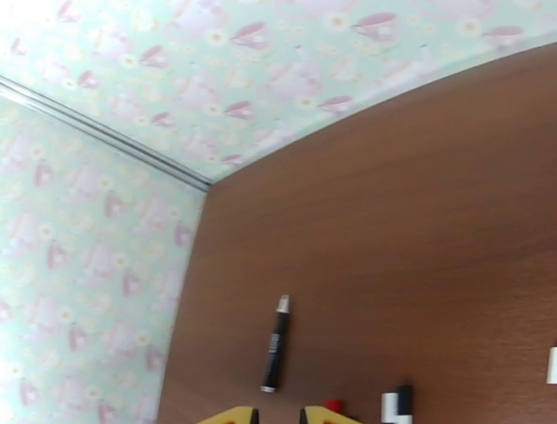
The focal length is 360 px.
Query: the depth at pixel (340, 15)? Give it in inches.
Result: I'd say 16.8 in.
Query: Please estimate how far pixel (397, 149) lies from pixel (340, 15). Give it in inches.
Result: Around 8.1 in.
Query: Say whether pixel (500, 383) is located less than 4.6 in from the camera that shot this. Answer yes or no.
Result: no
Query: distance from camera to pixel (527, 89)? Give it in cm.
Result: 31.8 cm.
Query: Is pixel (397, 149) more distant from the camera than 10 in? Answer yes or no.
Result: yes
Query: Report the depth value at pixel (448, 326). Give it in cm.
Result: Estimated at 30.3 cm.
